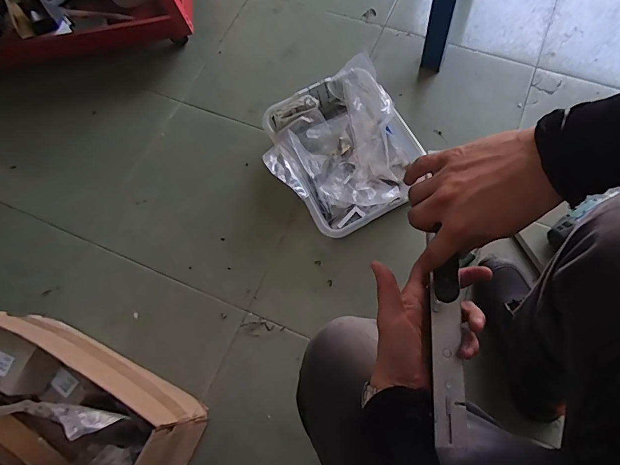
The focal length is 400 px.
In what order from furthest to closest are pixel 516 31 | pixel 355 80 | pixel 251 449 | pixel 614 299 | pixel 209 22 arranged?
pixel 209 22 → pixel 516 31 → pixel 355 80 → pixel 251 449 → pixel 614 299

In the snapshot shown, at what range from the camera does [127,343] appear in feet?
2.846

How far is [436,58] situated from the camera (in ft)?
3.127

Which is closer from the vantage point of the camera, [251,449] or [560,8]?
[251,449]

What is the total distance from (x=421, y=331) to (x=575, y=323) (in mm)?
155

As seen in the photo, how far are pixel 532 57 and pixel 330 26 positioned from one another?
0.541 meters

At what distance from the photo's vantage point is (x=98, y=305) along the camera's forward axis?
0.903 meters

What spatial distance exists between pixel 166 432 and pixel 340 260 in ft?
1.400

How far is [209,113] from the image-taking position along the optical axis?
1.019 m

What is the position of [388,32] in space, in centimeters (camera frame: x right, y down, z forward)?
(21.3, -54.1, 102.9)

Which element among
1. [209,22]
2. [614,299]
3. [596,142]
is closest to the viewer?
[596,142]

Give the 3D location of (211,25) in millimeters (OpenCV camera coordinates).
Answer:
(-275, -582, 1109)

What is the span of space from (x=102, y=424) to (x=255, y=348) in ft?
0.954

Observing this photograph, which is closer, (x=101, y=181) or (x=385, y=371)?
(x=385, y=371)

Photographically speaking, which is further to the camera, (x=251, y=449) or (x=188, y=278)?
(x=188, y=278)

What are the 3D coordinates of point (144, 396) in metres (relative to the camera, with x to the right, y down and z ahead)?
(-0.264, 0.263, 0.683)

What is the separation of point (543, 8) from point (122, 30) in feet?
3.699

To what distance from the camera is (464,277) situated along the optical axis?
416 mm

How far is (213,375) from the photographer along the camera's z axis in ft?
2.681

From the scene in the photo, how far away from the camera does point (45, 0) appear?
1084 mm

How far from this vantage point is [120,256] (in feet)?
3.083

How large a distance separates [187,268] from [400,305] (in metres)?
0.629

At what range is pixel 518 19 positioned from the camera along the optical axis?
0.999 meters
